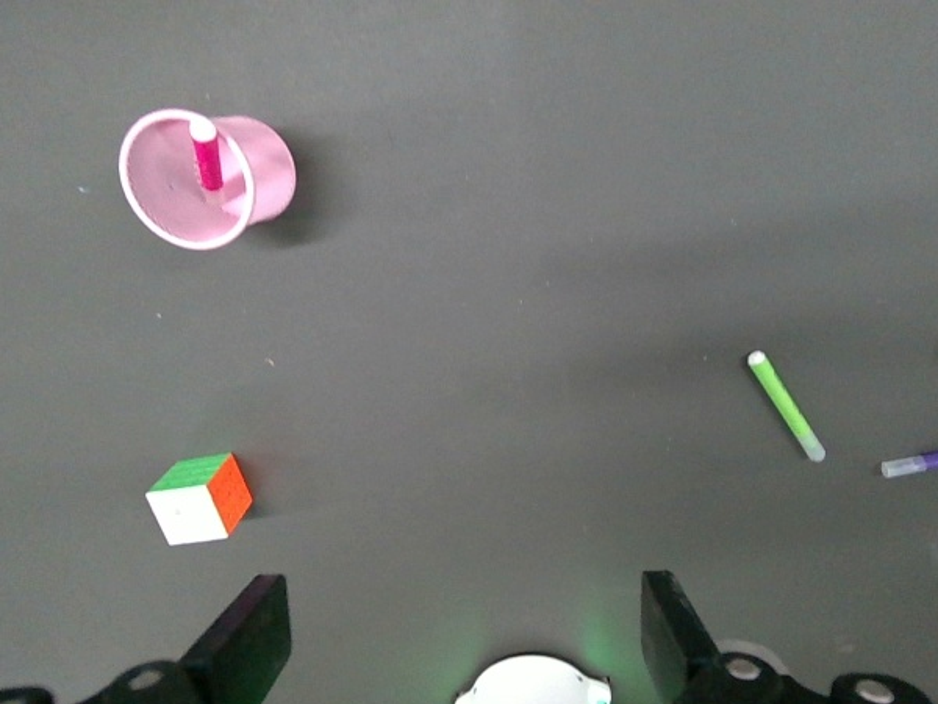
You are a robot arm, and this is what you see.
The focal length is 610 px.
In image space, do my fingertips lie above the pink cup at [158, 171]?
nope

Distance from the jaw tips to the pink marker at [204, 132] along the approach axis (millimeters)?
about 238 millimeters

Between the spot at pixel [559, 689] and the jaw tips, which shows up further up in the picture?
the jaw tips

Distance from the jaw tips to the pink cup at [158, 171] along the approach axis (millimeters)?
about 288 millimeters

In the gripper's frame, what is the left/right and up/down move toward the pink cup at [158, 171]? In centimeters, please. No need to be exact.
left 24 centimeters and up 19 centimeters

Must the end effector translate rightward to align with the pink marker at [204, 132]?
nope

